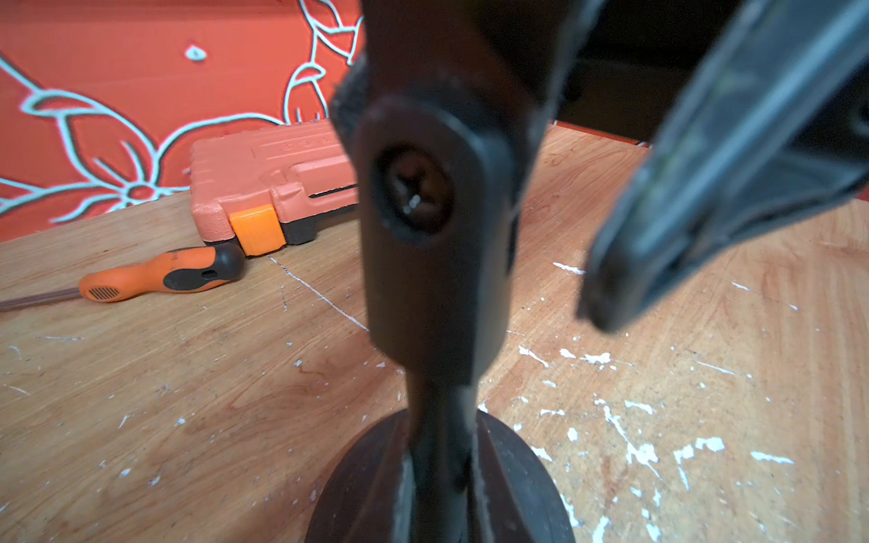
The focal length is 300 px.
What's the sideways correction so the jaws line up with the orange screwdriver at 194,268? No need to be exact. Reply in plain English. The off-center distance of the orange screwdriver at 194,268 from the gripper centerline is 19 centimeters left.
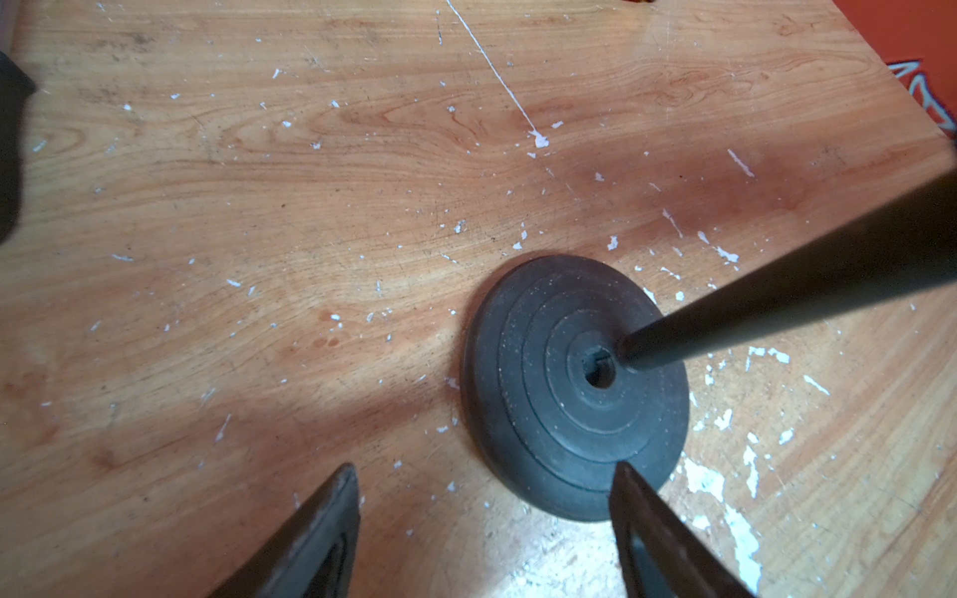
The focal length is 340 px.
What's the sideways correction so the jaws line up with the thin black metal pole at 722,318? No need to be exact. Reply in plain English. The off-center distance of the thin black metal pole at 722,318 from the gripper centerline is 6 centimeters right.
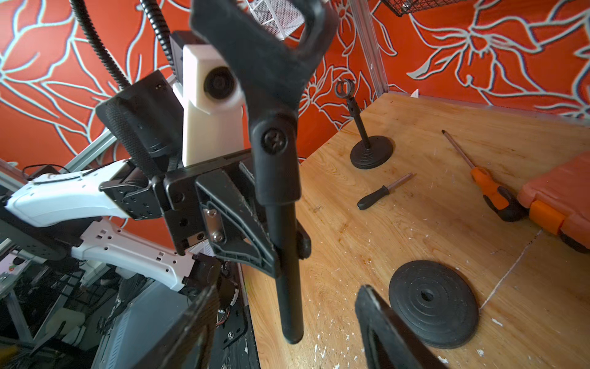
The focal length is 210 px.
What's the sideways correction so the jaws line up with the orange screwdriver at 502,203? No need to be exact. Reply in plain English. The off-center distance of the orange screwdriver at 502,203 from the gripper centerline is 34 centimeters right.
